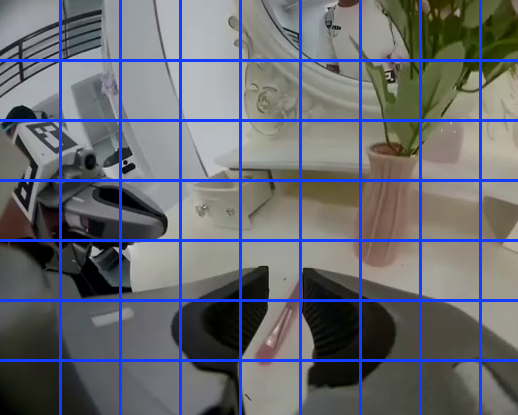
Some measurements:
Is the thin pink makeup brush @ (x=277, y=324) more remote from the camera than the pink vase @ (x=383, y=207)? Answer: Yes
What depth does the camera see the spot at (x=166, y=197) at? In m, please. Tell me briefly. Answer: 0.761 meters or so.
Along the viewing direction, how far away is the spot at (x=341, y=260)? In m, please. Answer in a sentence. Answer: I'd estimate 0.175 meters.
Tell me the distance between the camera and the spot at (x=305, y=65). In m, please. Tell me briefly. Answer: Close to 0.202 meters.
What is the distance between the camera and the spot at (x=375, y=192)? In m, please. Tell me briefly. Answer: 0.116 meters from the camera.
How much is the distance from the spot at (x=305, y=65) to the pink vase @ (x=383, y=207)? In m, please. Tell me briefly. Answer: 0.267 meters or so.
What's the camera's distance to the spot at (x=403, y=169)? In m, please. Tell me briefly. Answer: 0.084 meters or so.
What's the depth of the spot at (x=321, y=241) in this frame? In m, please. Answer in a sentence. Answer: It's 0.208 meters away.
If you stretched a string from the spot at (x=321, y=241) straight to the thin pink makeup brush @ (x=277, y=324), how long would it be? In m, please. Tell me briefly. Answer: 0.121 meters
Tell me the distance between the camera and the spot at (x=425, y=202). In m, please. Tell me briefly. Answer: Depth: 0.179 meters.
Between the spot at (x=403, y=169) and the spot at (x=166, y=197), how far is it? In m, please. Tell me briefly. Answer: About 0.893 meters.
